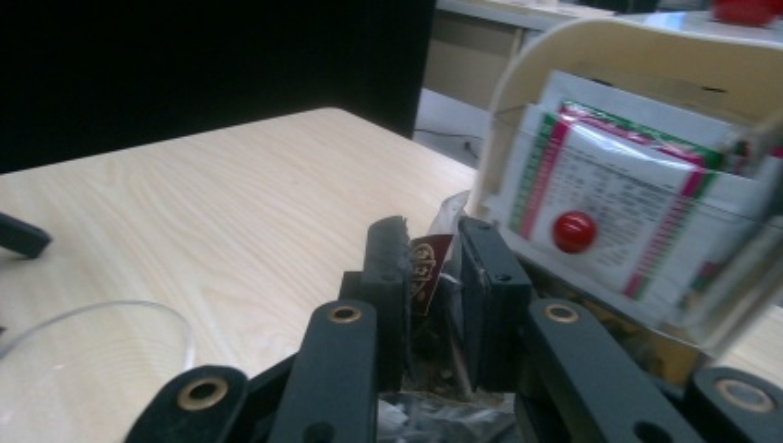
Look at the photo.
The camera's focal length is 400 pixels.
Moving the red knob so it sits at the small dark red sachet: farther from the camera, or closer to the camera?
closer

To bring the red knob to the small dark red sachet, is the motion to the right or to the left in the image?
left

Left or right: which way does the dispenser travel to reach the small dark red sachet in this shot?
left

Considering only the image's vertical axis, to reach the small dark red sachet, which way does the dispenser need to move?
down

